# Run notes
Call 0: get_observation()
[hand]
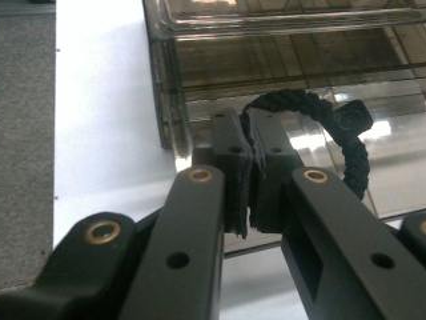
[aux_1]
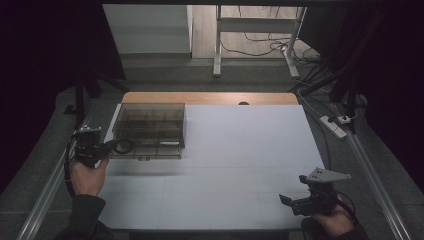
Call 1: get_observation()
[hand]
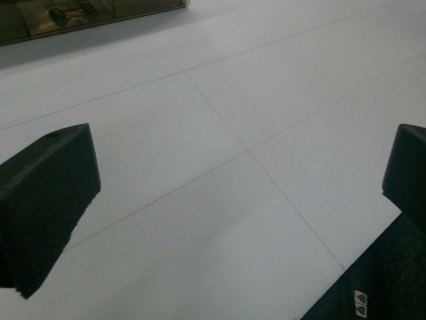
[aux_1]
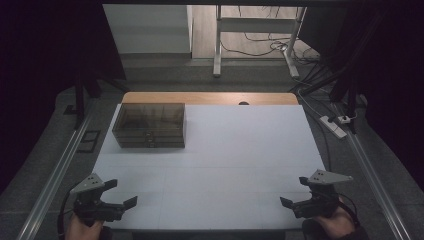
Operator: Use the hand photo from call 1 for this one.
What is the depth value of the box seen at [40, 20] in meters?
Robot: Somewhere near 0.226 m.
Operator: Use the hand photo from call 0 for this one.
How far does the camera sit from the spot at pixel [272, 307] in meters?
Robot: Roughly 0.177 m from the viewpoint.
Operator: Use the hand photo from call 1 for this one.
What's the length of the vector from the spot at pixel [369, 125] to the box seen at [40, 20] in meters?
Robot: 0.295 m
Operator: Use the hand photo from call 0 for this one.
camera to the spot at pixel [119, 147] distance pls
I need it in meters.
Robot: Depth: 0.210 m.
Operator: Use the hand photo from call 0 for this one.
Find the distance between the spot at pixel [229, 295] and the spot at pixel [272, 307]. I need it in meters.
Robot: The distance is about 0.027 m.
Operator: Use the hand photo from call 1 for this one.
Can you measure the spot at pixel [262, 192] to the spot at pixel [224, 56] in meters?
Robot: It's about 0.140 m.
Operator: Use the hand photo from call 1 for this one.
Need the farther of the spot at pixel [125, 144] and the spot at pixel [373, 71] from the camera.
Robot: The spot at pixel [373, 71] is farther.
